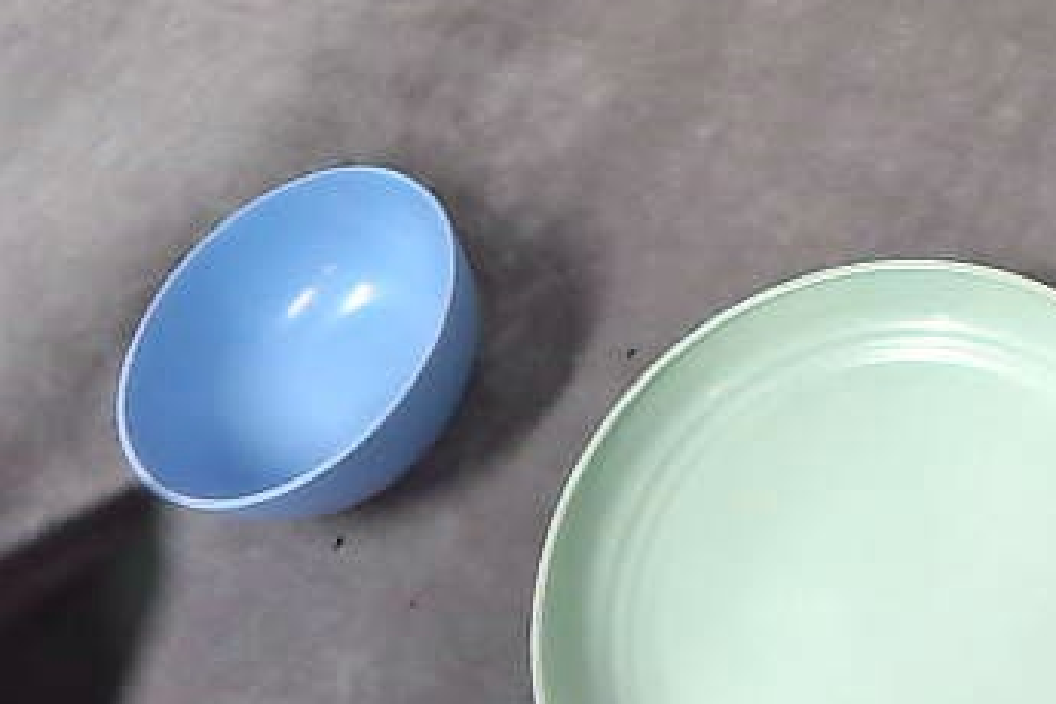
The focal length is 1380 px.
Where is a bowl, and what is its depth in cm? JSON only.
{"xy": [298, 338], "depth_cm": 53.1}
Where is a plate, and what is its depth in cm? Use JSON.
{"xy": [876, 598], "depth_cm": 38.8}
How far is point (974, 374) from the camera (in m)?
0.412
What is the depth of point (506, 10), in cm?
61.5
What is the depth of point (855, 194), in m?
0.478
